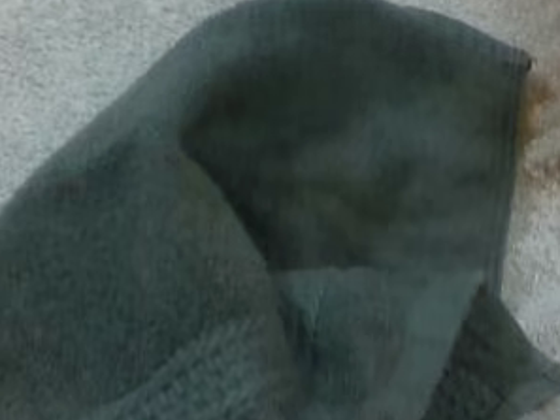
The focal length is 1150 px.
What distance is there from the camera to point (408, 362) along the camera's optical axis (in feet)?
1.348

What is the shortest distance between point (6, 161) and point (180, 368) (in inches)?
3.92

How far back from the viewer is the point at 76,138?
435 mm

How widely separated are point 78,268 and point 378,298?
0.107 m

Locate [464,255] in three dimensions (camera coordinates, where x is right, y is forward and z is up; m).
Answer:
(0.072, 0.446, -0.017)

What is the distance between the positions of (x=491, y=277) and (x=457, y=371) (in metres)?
0.049

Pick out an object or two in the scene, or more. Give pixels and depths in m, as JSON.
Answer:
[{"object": "towel", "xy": [259, 311], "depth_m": 0.405}]

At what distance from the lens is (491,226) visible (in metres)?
0.458

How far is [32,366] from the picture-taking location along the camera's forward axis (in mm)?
377

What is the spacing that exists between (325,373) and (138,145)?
0.109 m

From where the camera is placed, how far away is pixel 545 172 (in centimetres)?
49.0

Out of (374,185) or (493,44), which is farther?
(493,44)

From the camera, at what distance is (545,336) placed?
43.8 centimetres

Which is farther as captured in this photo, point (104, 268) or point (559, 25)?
point (559, 25)

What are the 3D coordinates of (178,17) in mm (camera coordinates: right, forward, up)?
(-41, 486, 78)

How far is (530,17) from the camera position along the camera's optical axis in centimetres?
54.7

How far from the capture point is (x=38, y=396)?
37.1cm

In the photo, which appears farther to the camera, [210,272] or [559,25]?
[559,25]
